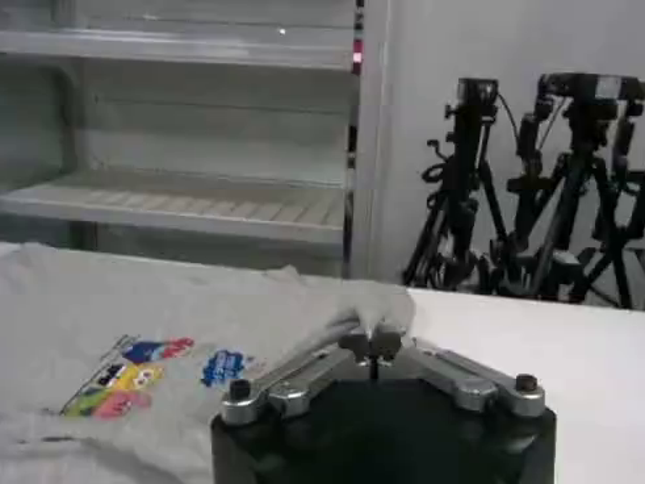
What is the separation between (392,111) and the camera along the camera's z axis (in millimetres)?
1326

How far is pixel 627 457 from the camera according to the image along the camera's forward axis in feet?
0.999

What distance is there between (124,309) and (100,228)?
1133mm

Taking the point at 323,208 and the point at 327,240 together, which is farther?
the point at 323,208

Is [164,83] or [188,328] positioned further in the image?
[164,83]

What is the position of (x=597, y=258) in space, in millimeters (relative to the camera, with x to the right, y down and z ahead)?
(769, 45, 1151)

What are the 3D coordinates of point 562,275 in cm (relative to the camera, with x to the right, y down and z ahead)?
(59.6, 8.3, 102.7)

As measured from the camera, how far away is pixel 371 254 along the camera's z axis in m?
1.393

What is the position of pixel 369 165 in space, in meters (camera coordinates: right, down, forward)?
(0.140, -0.222, 1.261)

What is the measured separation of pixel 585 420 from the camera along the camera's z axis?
1.115 ft

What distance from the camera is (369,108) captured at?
121.5cm

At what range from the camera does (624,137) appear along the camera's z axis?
101.0 centimetres

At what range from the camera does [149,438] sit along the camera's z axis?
325 mm

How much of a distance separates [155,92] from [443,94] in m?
0.864

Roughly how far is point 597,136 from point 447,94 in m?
0.493

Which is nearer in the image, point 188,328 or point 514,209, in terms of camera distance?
point 188,328

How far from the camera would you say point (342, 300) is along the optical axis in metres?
0.525

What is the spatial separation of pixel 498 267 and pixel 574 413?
0.729 metres

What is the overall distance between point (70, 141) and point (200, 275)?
1.099 metres

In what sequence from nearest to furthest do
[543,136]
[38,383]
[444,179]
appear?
1. [38,383]
2. [444,179]
3. [543,136]

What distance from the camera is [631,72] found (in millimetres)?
1230

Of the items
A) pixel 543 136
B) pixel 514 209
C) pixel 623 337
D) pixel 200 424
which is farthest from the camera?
pixel 514 209

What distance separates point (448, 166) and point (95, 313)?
74.6 cm
